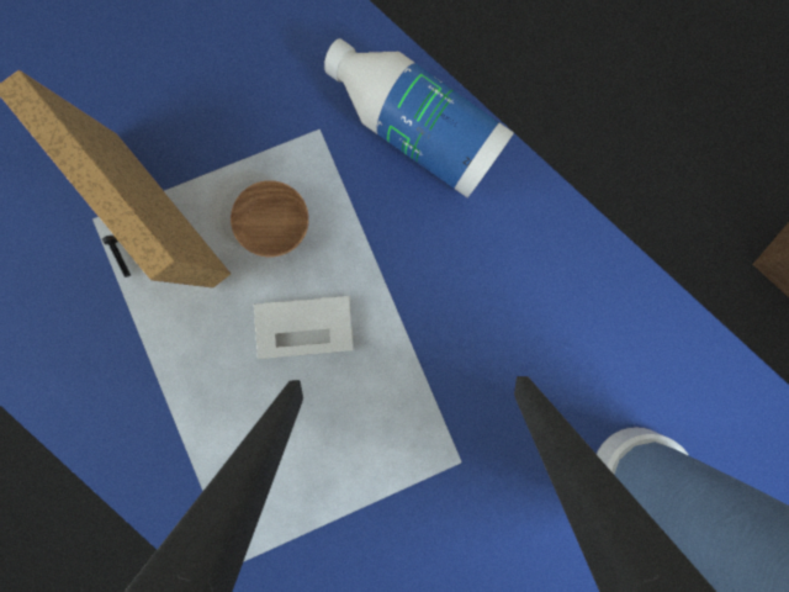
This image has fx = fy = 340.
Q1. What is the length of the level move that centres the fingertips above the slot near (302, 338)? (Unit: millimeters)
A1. ~86 millimeters

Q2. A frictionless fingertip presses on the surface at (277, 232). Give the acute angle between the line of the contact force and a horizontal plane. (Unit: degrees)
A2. ~90 degrees

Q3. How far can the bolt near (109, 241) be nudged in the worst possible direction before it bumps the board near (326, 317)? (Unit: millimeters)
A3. ~121 millimeters

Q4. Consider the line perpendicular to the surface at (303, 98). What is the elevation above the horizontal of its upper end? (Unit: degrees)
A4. ~90 degrees

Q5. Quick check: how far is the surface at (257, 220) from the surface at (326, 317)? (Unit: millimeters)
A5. ~116 millimeters

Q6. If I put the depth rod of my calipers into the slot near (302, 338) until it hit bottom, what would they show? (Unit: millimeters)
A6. ~8 millimeters

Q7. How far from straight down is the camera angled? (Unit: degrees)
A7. ~3 degrees

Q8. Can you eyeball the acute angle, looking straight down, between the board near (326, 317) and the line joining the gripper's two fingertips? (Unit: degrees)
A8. ~4 degrees

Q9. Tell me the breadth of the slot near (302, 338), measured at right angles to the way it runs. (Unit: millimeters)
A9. ~14 millimeters

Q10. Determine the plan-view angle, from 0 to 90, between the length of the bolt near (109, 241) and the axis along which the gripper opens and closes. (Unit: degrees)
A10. ~64 degrees

